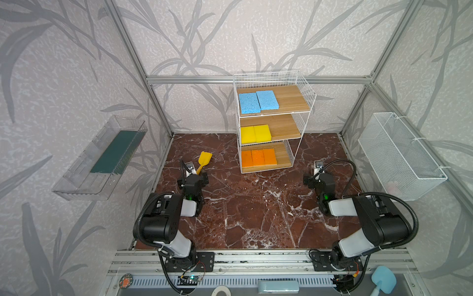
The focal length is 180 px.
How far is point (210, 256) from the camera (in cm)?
75.9
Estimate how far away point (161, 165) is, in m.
1.12
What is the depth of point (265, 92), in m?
0.81
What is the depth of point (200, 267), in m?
0.73
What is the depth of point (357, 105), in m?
1.08
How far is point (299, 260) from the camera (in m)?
0.77
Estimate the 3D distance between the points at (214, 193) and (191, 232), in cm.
21.1
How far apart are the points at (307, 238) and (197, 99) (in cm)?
93.9
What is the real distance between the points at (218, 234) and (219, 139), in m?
0.59
